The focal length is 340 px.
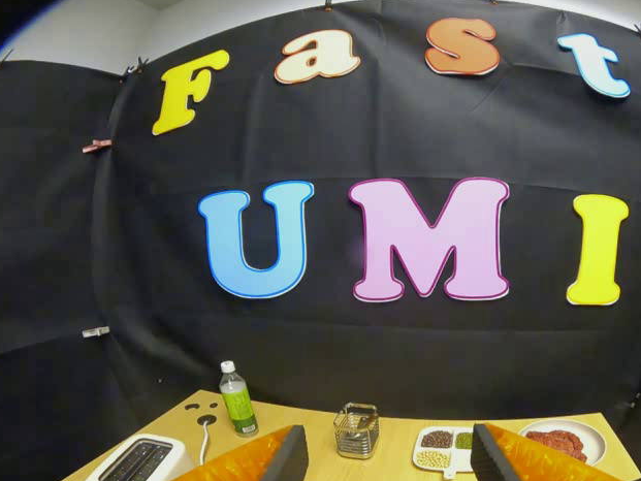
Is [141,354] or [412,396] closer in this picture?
[412,396]

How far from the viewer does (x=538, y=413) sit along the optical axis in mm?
597

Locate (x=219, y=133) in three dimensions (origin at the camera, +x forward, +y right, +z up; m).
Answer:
(0.884, -0.293, 0.349)

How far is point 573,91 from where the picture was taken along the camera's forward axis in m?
0.588

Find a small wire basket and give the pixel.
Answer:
[356, 429]

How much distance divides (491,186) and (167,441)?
0.822 m

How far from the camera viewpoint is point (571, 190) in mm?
597

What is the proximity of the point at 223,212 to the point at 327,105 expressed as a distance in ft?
1.308

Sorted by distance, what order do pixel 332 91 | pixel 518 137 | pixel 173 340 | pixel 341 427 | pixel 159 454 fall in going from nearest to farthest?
pixel 159 454 < pixel 341 427 < pixel 518 137 < pixel 332 91 < pixel 173 340

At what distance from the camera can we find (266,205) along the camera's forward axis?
0.826 m

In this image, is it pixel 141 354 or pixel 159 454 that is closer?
pixel 159 454

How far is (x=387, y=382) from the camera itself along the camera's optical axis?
0.726 metres

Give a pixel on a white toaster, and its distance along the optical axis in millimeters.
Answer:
(135,463), 348 millimeters

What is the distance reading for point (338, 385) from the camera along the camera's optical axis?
0.767 meters

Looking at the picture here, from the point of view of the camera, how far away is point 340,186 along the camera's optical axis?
0.766 m

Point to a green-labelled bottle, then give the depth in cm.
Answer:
(237, 399), 64.7 cm

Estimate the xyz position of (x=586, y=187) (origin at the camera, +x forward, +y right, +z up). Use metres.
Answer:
(0.584, 0.578, 0.171)

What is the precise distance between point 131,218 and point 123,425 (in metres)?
0.804

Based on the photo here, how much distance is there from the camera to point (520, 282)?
632 mm

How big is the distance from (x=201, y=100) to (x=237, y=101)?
14.7cm
